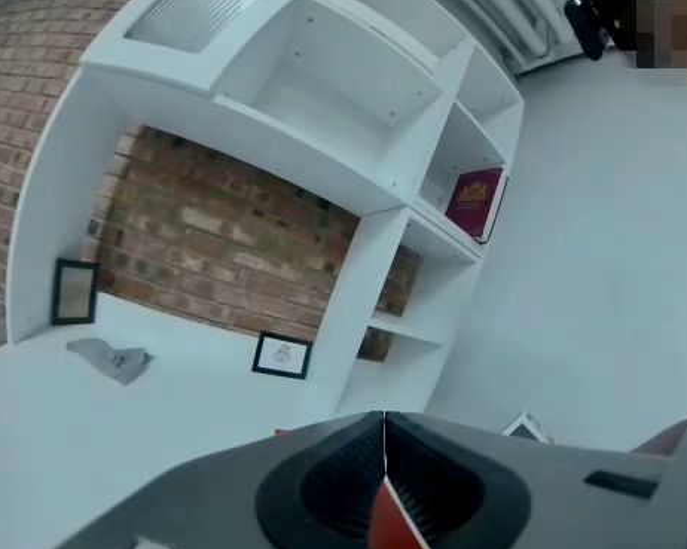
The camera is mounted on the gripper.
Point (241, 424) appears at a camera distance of 19 in.
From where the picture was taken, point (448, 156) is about 27 in away.
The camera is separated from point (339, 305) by 23 in.
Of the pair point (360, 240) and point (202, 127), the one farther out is point (360, 240).
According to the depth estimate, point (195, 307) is 24 in from the camera.
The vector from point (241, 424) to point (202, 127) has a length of 27 in.
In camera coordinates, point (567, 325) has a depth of 20 in.
